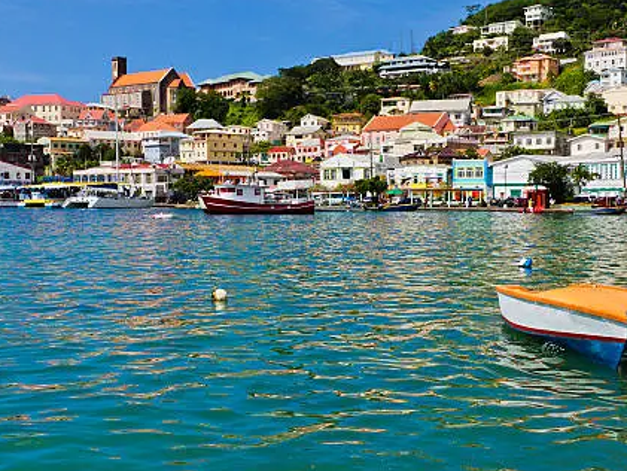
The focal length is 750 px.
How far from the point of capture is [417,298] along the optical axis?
61.3 feet

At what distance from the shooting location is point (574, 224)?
5417cm

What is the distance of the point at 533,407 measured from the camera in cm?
936

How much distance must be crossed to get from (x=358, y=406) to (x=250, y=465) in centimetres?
235

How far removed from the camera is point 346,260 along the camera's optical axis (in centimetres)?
2942

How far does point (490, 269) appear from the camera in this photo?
2513 centimetres

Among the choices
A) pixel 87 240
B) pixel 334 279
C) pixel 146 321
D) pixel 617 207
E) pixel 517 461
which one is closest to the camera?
pixel 517 461

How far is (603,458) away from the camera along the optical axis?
751 cm

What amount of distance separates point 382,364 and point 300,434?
3.59m

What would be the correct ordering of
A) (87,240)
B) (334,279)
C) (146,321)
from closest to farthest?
(146,321)
(334,279)
(87,240)

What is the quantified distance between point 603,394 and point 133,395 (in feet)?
20.7

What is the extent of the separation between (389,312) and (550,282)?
22.7ft

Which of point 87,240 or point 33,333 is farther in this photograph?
point 87,240

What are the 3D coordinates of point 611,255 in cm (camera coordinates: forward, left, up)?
(2922, -1192, -81)

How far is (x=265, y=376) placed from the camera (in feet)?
36.6

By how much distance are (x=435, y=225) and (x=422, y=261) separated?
89.6 feet

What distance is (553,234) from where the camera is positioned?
42786 mm

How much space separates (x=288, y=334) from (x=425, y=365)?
3.56 metres

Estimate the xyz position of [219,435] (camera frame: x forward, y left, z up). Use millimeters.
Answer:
(8501, 1042, -2240)

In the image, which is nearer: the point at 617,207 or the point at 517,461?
the point at 517,461

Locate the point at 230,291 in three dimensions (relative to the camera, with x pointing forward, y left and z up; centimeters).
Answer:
(2061, 225, -152)

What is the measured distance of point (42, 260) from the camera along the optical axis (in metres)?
30.6
